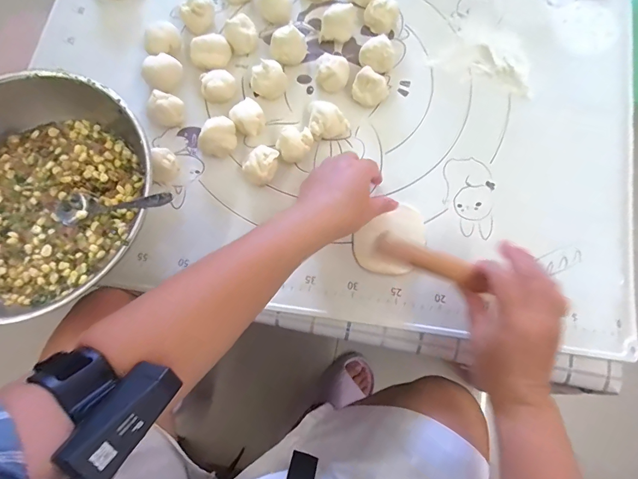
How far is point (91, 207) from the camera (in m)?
0.378
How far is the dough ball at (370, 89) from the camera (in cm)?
46.6
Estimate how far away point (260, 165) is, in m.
0.432
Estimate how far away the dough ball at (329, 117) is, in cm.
45.8
